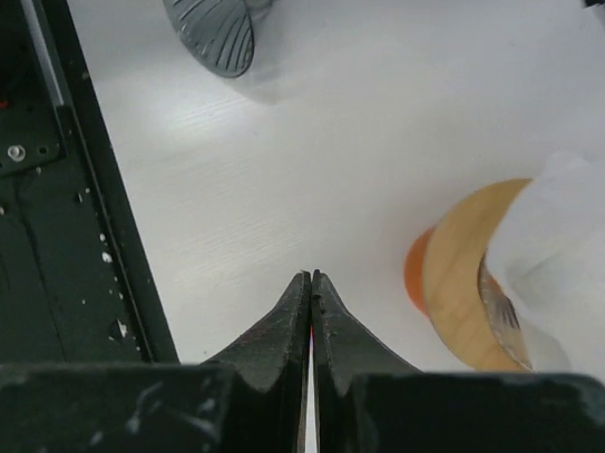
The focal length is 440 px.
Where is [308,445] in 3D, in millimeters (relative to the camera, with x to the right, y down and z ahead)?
(1, 49, 96)

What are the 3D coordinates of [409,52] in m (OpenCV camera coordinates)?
(0.100, -0.162, 0.401)

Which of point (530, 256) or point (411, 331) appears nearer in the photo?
point (530, 256)

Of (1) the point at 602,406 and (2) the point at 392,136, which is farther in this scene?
(2) the point at 392,136

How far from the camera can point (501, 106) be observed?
15.53 inches

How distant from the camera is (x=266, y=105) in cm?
40.1

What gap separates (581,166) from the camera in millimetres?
183

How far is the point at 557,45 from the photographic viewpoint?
39.7cm

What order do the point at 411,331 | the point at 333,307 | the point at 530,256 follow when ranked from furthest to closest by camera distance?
the point at 411,331
the point at 530,256
the point at 333,307

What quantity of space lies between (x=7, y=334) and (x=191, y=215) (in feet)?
0.609

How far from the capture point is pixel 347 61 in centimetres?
40.2

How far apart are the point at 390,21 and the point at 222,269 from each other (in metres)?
0.277

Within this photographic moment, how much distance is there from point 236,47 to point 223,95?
44mm

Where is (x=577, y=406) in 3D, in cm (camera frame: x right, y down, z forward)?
(2.1, 1.4, 3.2)

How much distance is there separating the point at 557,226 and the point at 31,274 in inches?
15.90

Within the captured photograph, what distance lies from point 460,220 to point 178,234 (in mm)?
249

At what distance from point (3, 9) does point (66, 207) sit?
189 millimetres

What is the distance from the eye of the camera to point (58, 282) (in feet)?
1.273

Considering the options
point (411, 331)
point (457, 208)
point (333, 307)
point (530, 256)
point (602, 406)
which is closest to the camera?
point (602, 406)

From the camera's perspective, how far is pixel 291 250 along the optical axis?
39.0 centimetres

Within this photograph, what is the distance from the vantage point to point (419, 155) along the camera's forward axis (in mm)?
393

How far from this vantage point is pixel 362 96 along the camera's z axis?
15.69 inches

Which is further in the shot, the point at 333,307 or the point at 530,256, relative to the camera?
the point at 530,256
